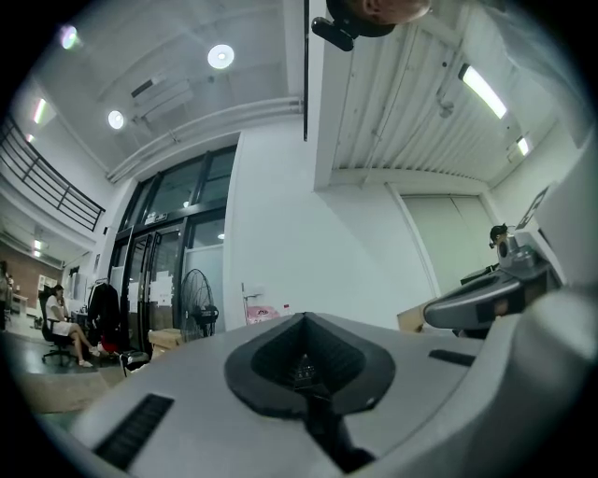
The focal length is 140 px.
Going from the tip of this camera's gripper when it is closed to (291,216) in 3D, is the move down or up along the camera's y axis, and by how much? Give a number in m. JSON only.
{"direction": "up", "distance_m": 0.330}

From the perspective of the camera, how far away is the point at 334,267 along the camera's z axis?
136.6 cm

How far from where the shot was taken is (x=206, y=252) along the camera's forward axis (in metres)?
1.759

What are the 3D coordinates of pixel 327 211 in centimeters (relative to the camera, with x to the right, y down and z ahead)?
(31.1, -33.8, 160.7)

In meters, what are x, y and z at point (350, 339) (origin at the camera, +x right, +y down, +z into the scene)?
(0.027, 0.054, 0.066)

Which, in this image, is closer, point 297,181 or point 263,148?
point 297,181

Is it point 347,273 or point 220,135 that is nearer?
point 347,273

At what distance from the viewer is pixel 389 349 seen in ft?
0.165

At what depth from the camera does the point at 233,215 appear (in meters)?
1.602

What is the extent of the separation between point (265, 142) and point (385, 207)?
2228 millimetres

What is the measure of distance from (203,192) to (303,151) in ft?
6.369

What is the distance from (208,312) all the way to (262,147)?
2.486 meters

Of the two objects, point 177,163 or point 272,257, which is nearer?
point 272,257

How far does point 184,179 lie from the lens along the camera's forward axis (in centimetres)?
239.0

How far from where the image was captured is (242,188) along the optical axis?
176.6 cm

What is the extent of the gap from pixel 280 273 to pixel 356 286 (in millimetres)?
753

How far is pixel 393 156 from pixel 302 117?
2.239 m

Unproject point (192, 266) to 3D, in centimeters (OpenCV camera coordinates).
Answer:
(-152.4, 36.8, 168.0)

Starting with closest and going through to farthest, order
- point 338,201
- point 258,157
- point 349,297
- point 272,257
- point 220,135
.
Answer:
point 349,297
point 272,257
point 338,201
point 258,157
point 220,135

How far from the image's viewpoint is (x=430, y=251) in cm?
157.7

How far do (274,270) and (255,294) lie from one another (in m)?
0.296

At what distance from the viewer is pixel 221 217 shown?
2.020 metres

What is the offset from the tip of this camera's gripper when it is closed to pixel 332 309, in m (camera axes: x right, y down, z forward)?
(0.284, 0.592, 1.112)

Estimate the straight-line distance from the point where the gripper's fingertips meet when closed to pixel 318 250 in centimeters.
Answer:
133.3

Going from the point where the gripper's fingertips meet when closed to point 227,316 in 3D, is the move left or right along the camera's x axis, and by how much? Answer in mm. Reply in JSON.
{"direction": "left", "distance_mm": 717}

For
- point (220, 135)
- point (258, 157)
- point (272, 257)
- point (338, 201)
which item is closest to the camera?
point (272, 257)

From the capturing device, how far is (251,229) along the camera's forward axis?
153.0 centimetres
